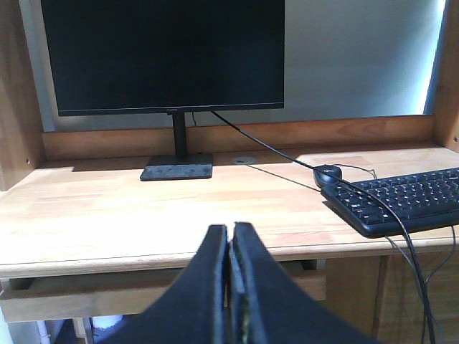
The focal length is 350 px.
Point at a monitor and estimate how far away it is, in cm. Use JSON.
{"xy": [166, 54], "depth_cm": 84.5}
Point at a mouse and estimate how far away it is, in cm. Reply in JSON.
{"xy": [329, 174], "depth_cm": 77.0}
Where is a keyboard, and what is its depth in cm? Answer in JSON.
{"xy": [401, 201], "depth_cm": 65.4}
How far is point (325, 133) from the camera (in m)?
1.09
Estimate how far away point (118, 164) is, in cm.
98.7
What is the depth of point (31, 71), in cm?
96.1
